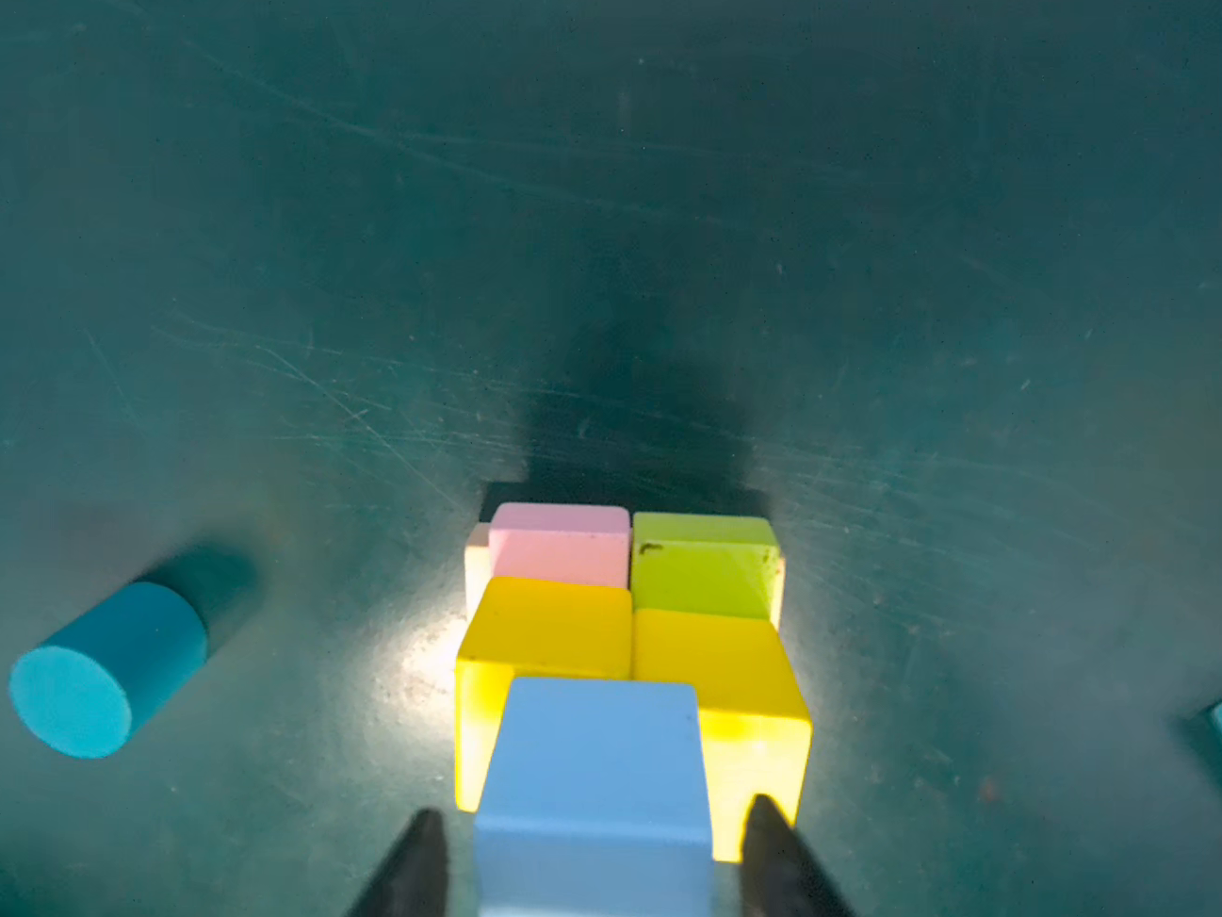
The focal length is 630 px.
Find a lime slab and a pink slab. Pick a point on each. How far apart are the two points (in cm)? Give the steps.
Lime slab: pixel (705, 563), depth ≈ 13.0 cm
Pink slab: pixel (559, 542), depth ≈ 13.1 cm
Difference across the image ≈ 3.0 cm
Depth difference = 13.1 - 13.0 = 0.1 cm
Total distance = √(difference across the image² + depth difference²) = √(3.0² + 0.1²) = 3.0 cm
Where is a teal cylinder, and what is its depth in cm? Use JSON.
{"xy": [105, 668], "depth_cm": 14.9}
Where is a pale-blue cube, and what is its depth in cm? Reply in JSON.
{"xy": [591, 837], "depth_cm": 7.8}
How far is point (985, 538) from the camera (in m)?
0.155
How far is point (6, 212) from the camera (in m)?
0.149
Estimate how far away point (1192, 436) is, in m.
0.145
